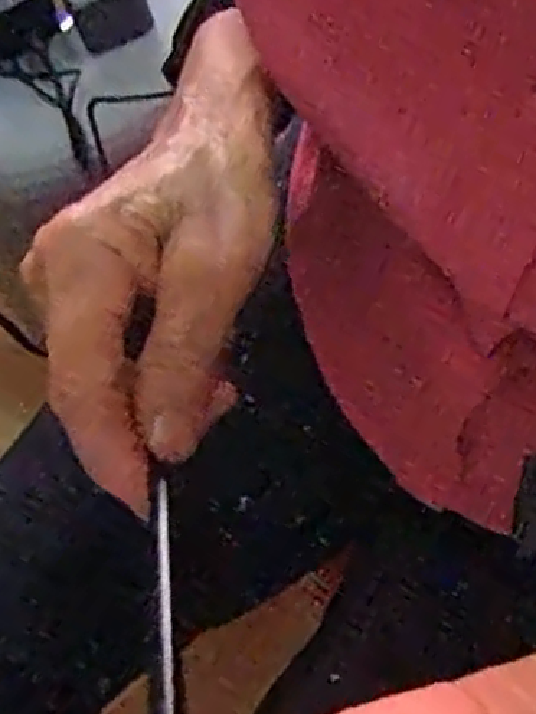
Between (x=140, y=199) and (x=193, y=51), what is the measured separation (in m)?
0.091

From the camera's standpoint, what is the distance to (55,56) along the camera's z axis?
0.682 meters

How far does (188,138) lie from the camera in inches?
11.74

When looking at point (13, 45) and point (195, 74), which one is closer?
point (195, 74)

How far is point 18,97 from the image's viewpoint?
0.685m

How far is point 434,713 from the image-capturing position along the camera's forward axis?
206 millimetres

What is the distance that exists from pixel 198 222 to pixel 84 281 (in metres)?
0.037

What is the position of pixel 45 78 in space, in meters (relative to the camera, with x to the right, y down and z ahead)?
(-0.158, -0.199, 0.680)

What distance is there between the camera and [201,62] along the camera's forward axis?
0.327m

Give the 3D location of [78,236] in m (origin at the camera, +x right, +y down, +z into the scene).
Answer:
(-0.053, -0.034, 0.270)

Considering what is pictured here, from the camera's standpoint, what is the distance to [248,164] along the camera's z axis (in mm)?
291

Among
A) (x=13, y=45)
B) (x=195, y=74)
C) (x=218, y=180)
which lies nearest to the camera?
(x=218, y=180)

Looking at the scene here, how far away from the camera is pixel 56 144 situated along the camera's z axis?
70.0cm

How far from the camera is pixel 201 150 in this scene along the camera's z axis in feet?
0.946

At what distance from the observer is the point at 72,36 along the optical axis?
2.236ft

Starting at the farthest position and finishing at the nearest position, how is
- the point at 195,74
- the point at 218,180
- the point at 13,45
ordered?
the point at 13,45 > the point at 195,74 > the point at 218,180

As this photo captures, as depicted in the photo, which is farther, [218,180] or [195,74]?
[195,74]

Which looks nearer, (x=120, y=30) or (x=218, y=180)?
(x=218, y=180)

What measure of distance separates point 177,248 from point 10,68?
0.465 metres

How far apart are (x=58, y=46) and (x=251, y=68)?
414mm

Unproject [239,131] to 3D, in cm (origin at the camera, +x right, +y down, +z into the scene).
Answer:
(-0.9, -7.2, 30.1)

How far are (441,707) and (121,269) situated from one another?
14.4 centimetres

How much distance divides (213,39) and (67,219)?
10.0 centimetres
